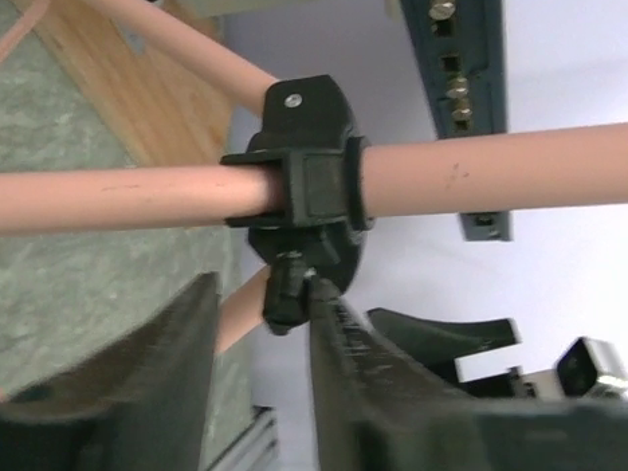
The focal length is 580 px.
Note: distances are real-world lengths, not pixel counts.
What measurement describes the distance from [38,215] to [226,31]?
0.661 metres

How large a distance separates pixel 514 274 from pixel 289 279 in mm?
602

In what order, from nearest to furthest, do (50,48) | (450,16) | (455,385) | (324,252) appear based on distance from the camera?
(324,252)
(450,16)
(50,48)
(455,385)

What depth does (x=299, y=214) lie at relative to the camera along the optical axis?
133mm

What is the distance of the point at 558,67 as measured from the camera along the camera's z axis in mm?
655

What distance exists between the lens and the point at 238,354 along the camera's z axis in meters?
0.704

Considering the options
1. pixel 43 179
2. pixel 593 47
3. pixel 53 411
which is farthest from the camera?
pixel 593 47

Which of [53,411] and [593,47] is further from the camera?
[593,47]

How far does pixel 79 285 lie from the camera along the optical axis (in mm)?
436

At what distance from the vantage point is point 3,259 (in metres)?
0.368

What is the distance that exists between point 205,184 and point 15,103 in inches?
12.48

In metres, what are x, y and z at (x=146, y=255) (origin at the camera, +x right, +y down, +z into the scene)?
(-0.153, 0.018, 0.524)

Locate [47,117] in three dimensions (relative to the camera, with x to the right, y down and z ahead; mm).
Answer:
(-194, -86, 408)

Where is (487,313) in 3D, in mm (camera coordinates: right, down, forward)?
(207, 93, 708)

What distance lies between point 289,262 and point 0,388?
30.7 centimetres

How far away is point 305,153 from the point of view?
0.136 metres

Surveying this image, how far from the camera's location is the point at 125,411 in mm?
65

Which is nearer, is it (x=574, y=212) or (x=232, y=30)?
(x=574, y=212)

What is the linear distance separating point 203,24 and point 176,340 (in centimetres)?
58.3

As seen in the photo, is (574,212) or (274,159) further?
(574,212)

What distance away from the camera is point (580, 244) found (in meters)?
0.673

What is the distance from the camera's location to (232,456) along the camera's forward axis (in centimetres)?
67.5

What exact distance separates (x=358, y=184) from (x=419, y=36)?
0.534 feet
